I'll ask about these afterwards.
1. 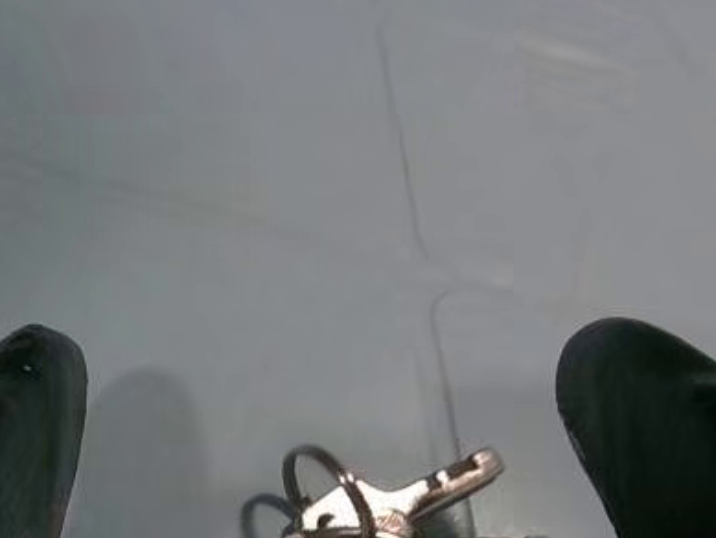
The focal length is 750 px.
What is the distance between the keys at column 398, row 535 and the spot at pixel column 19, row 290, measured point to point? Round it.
About 0.07 m, straight-line.

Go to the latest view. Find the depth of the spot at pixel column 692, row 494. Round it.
The spot at pixel column 692, row 494 sits about 0.08 m away.

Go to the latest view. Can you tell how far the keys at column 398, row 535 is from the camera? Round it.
About 0.11 m.

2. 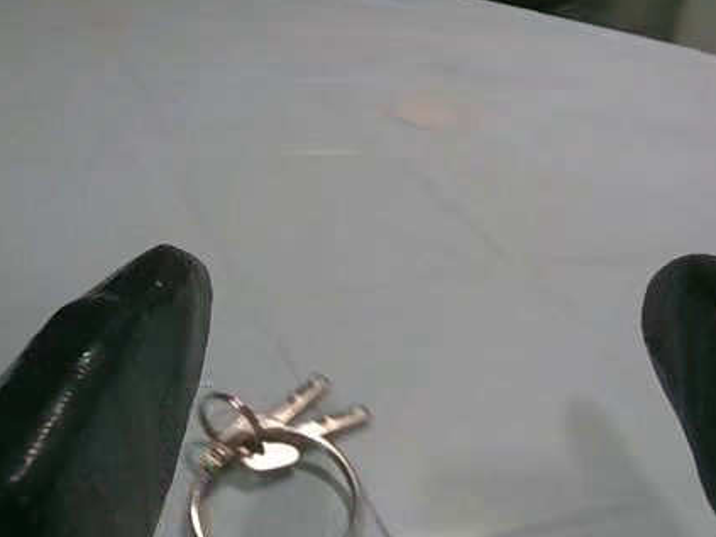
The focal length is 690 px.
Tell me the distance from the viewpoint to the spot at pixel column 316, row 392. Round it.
0.19 m.

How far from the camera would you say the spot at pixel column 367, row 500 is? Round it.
Somewhere near 0.17 m.

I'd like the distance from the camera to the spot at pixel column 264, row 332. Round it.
Roughly 0.22 m from the viewpoint.

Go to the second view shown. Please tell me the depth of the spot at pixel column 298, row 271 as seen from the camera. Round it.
Somewhere near 0.25 m.

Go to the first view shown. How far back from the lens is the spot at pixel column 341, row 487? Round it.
Somewhere near 0.11 m.

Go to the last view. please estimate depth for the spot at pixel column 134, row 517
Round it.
0.08 m.

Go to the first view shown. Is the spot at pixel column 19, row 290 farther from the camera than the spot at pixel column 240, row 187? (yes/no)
no

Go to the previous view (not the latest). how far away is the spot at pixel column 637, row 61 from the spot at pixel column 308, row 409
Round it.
I'd say 0.17 m.

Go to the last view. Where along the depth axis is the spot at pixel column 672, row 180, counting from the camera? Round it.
I'd say 0.36 m.

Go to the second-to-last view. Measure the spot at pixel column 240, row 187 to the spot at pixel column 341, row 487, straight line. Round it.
0.07 m or so.

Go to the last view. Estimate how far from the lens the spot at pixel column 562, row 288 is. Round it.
0.26 m from the camera.

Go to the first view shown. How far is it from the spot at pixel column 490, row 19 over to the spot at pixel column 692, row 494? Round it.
I get 0.18 m.

